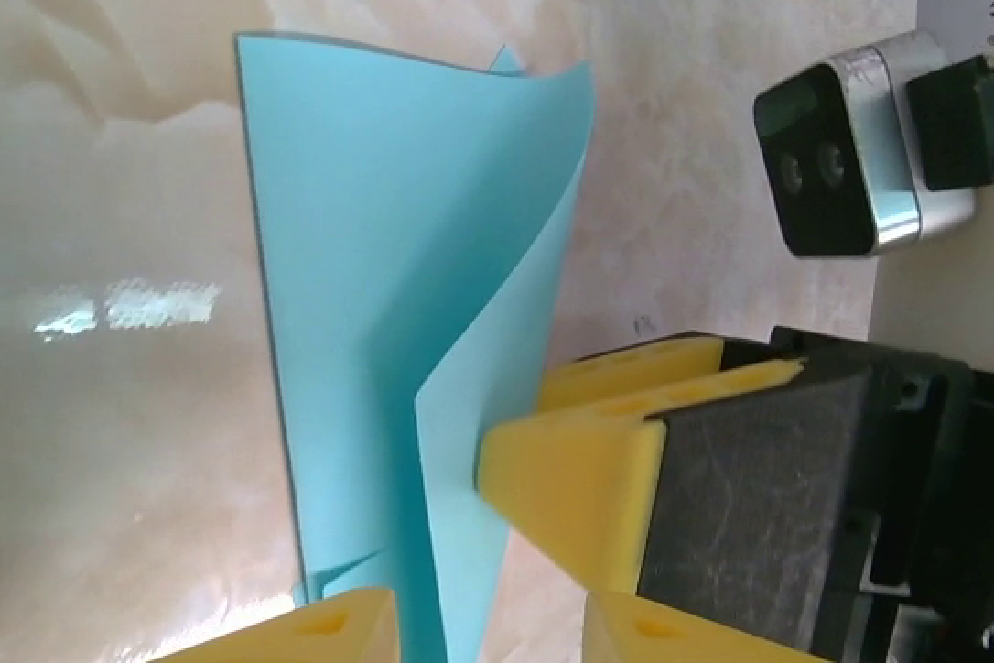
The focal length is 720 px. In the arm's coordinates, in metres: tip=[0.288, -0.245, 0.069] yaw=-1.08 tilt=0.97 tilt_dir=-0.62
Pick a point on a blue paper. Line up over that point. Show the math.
Blue paper: at (414, 180)
Spot straight below the gripper: (247, 540)
Gap right in the image ≈ 0.041 m
Gap up in the image ≈ 0.068 m
Image right, in the arm's axes = (cos(yaw), sin(yaw)) = (cos(-1.08), sin(-1.08)) = (0.471, -0.882)
Image up, in the arm's axes = (-sin(yaw), cos(yaw)) = (0.882, 0.471)
Move = gap right × image right + gap up × image up = 0.041 × (0.471, -0.882) + 0.068 × (0.882, 0.471) = (0.079, -0.004) m
Goal = tip + move = (0.288, -0.245) + (0.079, -0.004) = (0.367, -0.249) m
Length of the move = √(0.079² + (-0.004)²) = 0.079 m
Lined up before the move (within 0.02 m)? 0.079 ≥ 0.02, so no
